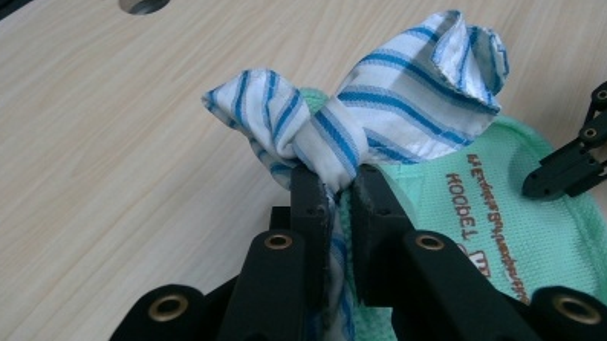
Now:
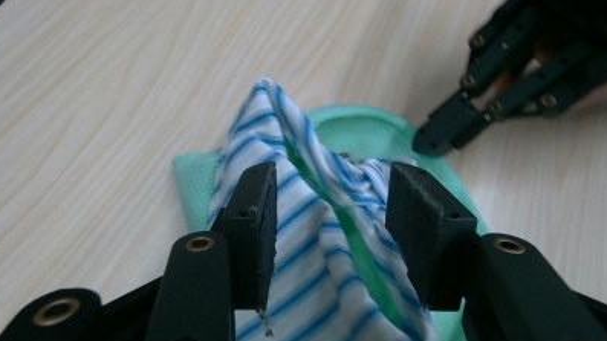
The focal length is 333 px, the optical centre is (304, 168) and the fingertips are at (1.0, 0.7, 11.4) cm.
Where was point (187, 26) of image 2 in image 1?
[319, 29]
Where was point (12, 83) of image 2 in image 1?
[178, 67]
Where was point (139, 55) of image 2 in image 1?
[279, 52]
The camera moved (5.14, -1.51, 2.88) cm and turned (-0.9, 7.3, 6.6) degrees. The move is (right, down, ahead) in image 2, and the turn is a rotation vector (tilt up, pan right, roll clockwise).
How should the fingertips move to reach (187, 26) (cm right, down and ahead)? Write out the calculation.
Match in image 1: (319, 29)
Lens distortion: small
Corrected for the turn = (319, 29) rotated by (0.9, -7.3, -6.6) degrees = (260, 24)
Shift in x = 260 - 187 = 73 px
Pixels from centre = 260 - 304 = -44 px
Depth = (focal length · move right - pixels from centre · move ahead) / shift = (333 · 5.14 - (-44) · 2.88) / 73 = (1711.62 - (-126.72)) / 73 = 1838.34 / 73 = 25.2 cm
Right of the camera = (x - centre x) · depth / focal length = (187 - 304) · 25.2 / 333 = -8.9 cm
Down from the camera = (y - centre y) · depth / focal length = (26 - 168) · 25.2 / 333 = -10.7 cm
From the fingertips = (right, down, depth) - fingertips = (-8.9, -10.7, 25.2) - (1.0, 0.7, 11.4) = (-9.9, -11.4, 13.8) cm
Would the fingertips close on that exact spot? no
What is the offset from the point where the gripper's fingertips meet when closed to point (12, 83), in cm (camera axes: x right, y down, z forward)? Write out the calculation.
Match in image 1: (178, 67)
Lens distortion: small
Corrected for the turn = (178, 67) rotated by (0.9, -7.3, -6.6) degrees = (114, 74)
Shift in x = 114 - 12 = 102 px
Pixels from centre = 114 - 304 = -190 px
Depth = (focal length · move right - pixels from centre · move ahead) / shift = (333 · 5.14 - (-190) · 2.88) / 102 = (1711.62 - (-547.2)) / 102 = 2258.82 / 102 = 22.1 cm
Right of the camera ≈ -19.6 cm
Down from the camera ≈ -5.7 cm
From the fingertips = (right, down, depth) - fingertips = (-19.6, -5.7, 22.1) - (1.0, 0.7, 11.4) = (-20.6, -6.4, 10.7) cm
Would the fingertips close on that exact spot? no
